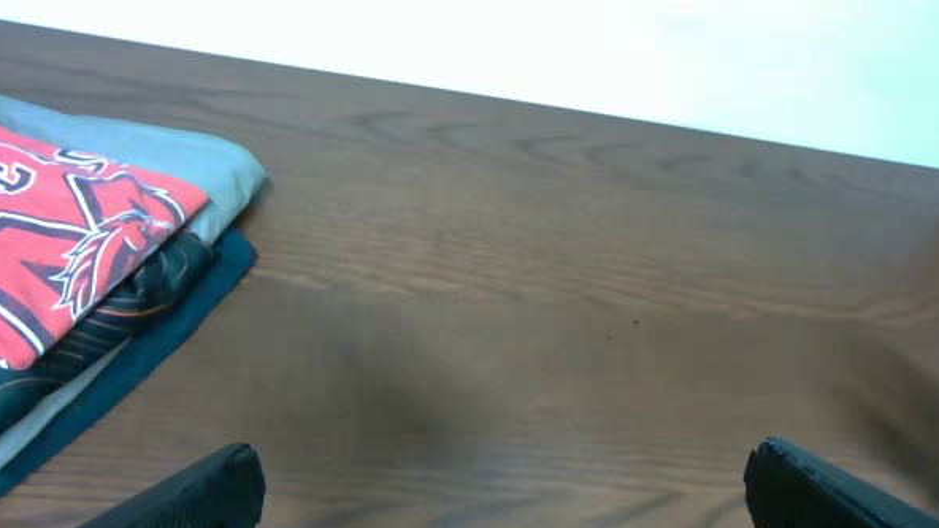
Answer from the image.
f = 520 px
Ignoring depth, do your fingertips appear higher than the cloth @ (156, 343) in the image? no
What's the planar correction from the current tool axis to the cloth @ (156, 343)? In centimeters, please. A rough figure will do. left 25 cm, down 13 cm
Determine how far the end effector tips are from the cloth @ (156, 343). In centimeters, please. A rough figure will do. 37 cm
